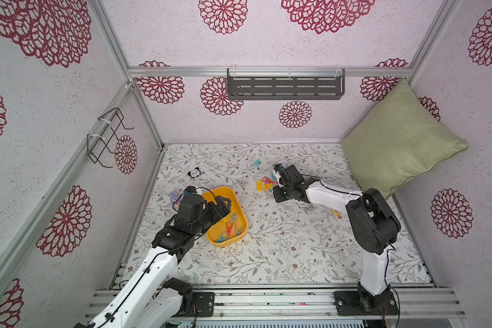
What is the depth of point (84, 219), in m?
0.74
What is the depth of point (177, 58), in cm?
91.8
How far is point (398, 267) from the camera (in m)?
0.84
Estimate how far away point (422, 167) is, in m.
0.82
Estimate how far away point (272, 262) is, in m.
0.85
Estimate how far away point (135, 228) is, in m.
0.95
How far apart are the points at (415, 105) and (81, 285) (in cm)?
136.9
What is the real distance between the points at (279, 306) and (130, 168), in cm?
83.2
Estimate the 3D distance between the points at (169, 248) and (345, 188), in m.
0.82
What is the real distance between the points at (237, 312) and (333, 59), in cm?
101.9
